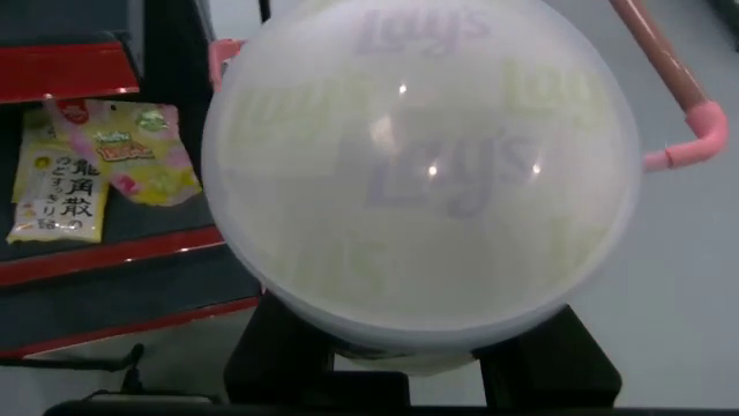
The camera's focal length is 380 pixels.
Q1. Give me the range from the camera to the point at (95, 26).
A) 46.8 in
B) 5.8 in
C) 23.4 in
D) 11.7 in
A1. D) 11.7 in

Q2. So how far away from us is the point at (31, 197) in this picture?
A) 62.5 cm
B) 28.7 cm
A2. A) 62.5 cm

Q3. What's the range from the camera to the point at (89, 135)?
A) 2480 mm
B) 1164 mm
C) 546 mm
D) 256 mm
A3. C) 546 mm

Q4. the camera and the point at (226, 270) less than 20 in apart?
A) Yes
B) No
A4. B) No

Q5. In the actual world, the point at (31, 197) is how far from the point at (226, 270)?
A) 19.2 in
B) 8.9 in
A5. A) 19.2 in

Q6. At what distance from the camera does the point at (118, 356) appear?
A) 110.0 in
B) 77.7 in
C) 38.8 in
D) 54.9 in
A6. C) 38.8 in

